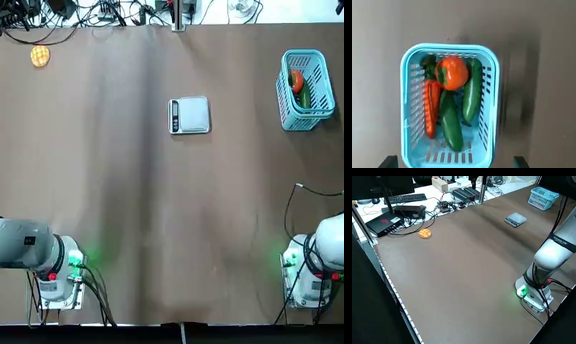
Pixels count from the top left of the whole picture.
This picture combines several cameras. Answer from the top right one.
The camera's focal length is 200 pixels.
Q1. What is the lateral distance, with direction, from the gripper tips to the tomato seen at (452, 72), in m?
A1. 0.029 metres left

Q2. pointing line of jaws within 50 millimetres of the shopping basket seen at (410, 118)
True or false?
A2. False

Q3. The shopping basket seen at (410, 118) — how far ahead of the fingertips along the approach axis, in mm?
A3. Approx. 270 millimetres

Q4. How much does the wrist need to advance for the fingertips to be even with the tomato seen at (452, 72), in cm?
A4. Approx. 31.4 centimetres

